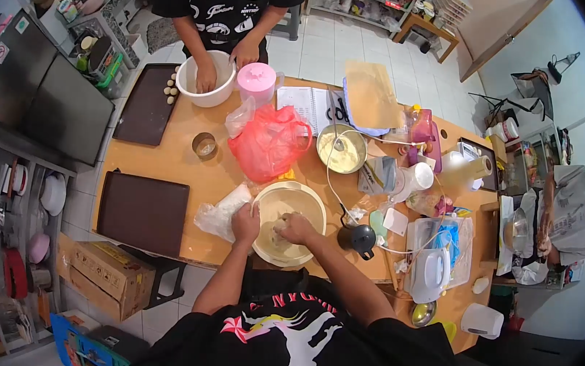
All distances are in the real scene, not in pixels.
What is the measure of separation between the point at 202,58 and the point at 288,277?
0.723 m

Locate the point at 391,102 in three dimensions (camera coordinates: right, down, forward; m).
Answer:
(0.382, -0.305, 0.756)

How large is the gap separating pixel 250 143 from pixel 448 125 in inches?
37.80

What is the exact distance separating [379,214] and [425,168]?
0.229m

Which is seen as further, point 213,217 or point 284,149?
point 284,149

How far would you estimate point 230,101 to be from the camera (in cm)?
75.7

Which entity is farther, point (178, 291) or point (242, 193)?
point (178, 291)

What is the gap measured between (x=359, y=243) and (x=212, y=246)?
448mm

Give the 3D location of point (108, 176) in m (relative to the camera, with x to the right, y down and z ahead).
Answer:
(-0.690, -0.026, 0.633)

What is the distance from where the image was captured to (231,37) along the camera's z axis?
24.68 inches

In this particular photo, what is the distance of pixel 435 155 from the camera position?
2.536ft

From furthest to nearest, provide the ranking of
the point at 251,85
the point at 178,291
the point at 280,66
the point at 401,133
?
1. the point at 280,66
2. the point at 178,291
3. the point at 401,133
4. the point at 251,85

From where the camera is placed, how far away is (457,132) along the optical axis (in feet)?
2.909

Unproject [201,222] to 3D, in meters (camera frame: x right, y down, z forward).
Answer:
(-0.260, 0.114, 0.600)

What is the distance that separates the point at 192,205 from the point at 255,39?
58.8cm

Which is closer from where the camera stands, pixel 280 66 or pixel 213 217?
pixel 213 217

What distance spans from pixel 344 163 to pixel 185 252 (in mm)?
602

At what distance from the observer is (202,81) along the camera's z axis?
2.211ft

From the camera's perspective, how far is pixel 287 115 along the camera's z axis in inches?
28.49

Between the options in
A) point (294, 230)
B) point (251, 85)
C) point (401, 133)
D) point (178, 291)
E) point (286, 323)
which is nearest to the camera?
point (286, 323)

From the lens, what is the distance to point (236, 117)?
0.623 metres

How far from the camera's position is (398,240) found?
73.1cm

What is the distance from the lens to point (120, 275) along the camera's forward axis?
595mm
